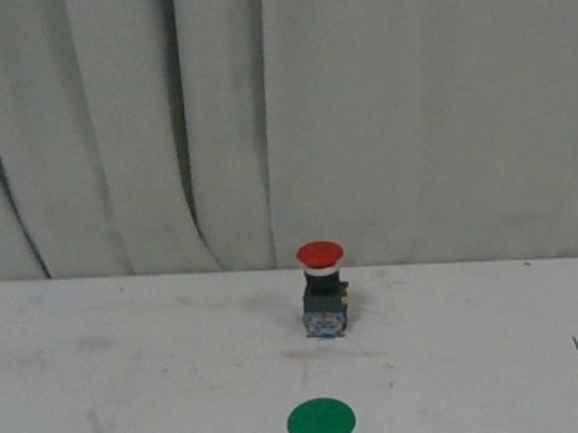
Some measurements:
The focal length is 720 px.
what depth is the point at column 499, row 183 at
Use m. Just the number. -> 0.648
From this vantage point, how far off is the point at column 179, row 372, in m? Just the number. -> 0.576
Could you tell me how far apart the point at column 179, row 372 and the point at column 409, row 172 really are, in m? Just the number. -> 0.265
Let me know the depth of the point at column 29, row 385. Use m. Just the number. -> 0.582
